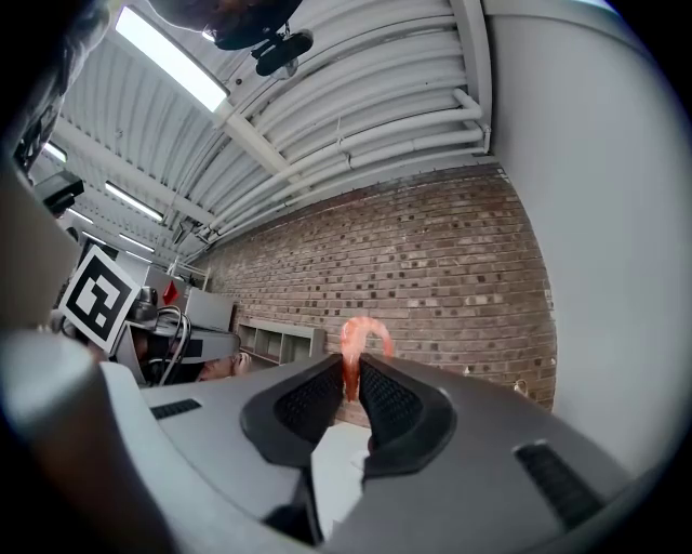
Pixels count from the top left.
Give me the range from the camera to the point at (293, 227). Roughly is fine.
65 inches
What distance is the shrimp at (362, 337) from the camera at? Roughly is fine.
5 inches
How much distance separates the camera from the point at (304, 240)? Roughly is fine.
59 inches
Ranking the point at (334, 326) and the point at (287, 239) by distance from the camera, which comes out farther?
the point at (287, 239)
From the camera's point of view, is the point at (325, 351) or the point at (468, 235) farther away?
the point at (325, 351)
From the camera, how far is the point at (367, 255)? Roughly is fine.
44 inches
Roughly how far is the shrimp at (362, 337) from the point at (334, 326) in the actual scene? Roughly is fine.
39 inches
